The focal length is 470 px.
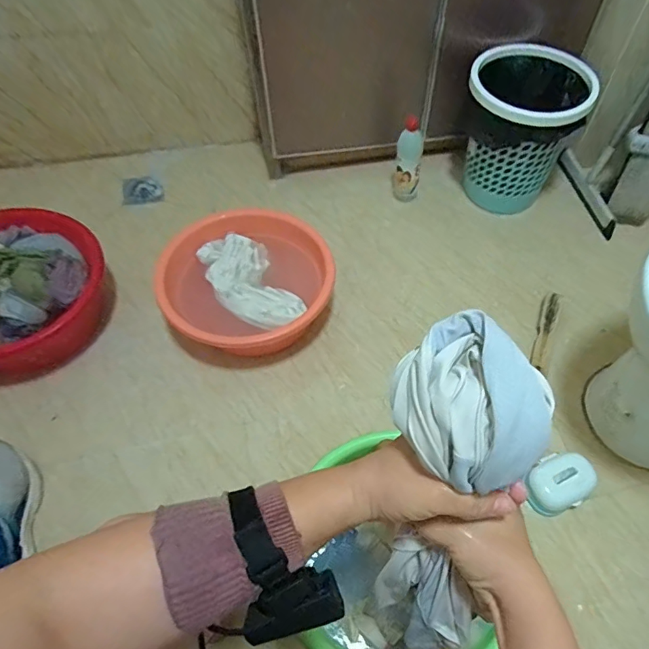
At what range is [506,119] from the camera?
1021 millimetres

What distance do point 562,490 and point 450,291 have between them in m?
0.509

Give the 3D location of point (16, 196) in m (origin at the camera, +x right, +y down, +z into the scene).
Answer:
(-0.781, -0.311, 1.377)

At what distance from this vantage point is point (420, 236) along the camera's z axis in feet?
3.919

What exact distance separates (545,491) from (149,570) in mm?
697

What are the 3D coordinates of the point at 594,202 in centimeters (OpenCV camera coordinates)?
(69.0, -29.9, 117.4)

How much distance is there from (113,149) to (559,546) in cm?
143.6

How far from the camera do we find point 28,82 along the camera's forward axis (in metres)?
1.246

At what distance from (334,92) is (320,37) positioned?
4.45 inches

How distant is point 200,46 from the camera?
1227 millimetres

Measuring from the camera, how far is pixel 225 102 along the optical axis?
4.298ft

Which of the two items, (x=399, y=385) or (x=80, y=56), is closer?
(x=399, y=385)

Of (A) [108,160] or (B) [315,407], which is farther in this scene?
(A) [108,160]

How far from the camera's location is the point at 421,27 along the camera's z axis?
1.104m

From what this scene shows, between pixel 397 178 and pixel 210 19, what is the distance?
1.728 ft

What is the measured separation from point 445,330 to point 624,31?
3.597 ft

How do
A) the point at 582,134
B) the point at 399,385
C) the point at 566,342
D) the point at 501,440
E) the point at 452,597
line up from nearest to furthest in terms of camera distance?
the point at 501,440
the point at 399,385
the point at 452,597
the point at 566,342
the point at 582,134

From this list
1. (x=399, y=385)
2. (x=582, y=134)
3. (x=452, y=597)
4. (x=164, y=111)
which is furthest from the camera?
(x=164, y=111)

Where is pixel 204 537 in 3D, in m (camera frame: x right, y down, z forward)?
(-0.077, 0.141, 0.298)

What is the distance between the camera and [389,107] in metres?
1.215

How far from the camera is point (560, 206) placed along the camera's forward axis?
1.211m

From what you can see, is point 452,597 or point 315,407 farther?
point 315,407

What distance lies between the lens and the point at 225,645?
0.680 metres
